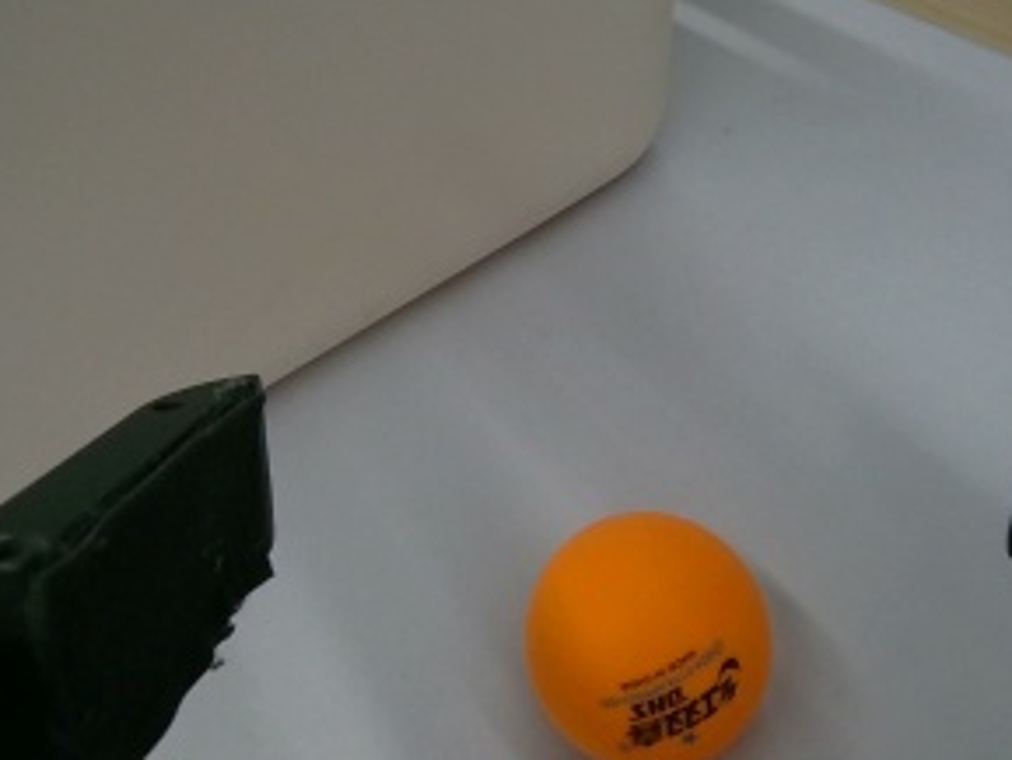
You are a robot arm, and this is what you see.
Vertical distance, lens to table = 149mm
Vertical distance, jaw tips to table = 57mm
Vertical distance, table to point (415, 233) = 30mm
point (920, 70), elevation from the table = 0mm
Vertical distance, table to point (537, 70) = 56mm
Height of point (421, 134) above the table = 54mm
